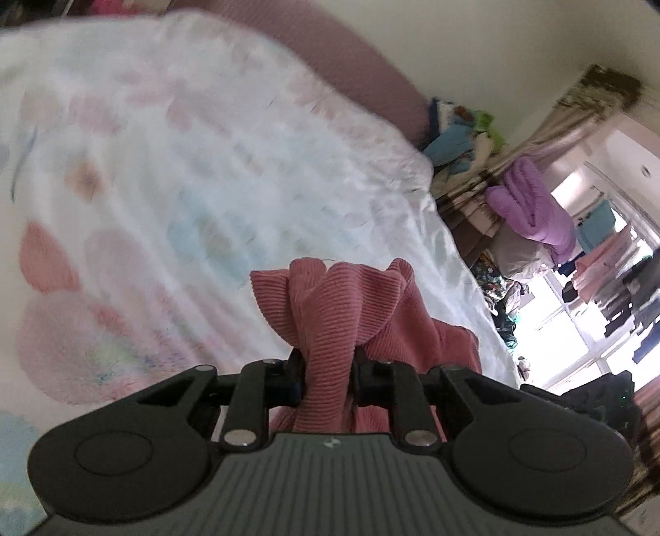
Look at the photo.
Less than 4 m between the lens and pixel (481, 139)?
Yes
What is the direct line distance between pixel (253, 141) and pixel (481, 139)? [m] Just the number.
1.83
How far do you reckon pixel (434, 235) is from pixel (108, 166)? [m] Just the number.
1.13
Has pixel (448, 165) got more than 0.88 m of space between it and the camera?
Yes
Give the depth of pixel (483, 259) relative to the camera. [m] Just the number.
1.78
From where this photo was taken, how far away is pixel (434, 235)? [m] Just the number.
1.18
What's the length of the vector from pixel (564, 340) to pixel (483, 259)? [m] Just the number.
1.61
